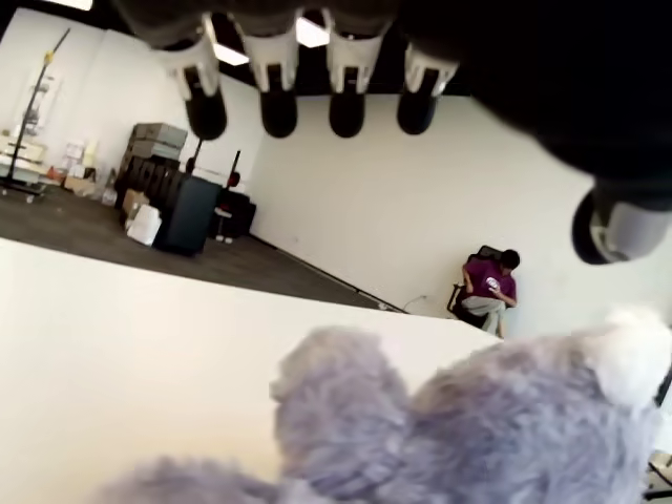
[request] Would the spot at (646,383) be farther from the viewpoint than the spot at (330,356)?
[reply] No.
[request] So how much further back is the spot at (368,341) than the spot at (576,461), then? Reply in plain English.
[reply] The gap is 5.9cm.
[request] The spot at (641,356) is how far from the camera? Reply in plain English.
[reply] Roughly 10.0cm.
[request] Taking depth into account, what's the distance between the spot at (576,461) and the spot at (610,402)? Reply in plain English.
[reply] Best guess: 2.3cm.
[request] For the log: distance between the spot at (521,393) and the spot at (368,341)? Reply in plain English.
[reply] About 5.8cm apart.
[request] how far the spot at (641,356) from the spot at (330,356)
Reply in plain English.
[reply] roughly 10.0cm
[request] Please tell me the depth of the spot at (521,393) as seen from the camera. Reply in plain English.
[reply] Close to 11.0cm.
